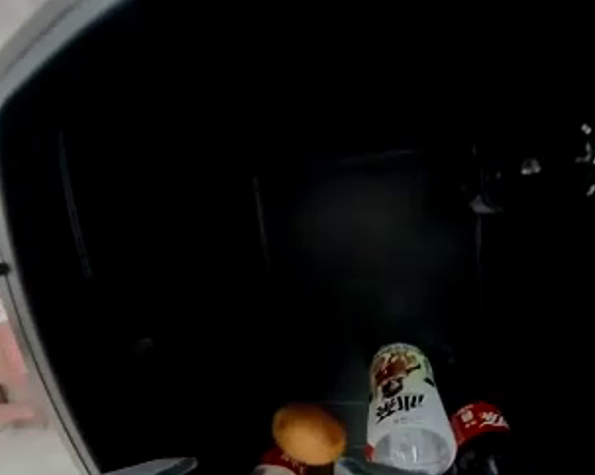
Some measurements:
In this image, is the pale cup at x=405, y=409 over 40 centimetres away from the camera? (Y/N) N.
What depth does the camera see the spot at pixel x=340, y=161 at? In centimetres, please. Looks like 37.4 centimetres.
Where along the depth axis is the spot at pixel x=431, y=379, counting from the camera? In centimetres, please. 28.8 centimetres from the camera.
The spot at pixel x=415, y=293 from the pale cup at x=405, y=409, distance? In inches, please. Looks like 6.4 inches.
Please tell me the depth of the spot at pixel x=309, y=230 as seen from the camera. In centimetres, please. I'd say 39.3 centimetres.
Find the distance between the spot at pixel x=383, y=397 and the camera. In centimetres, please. It's about 26.4 centimetres away.
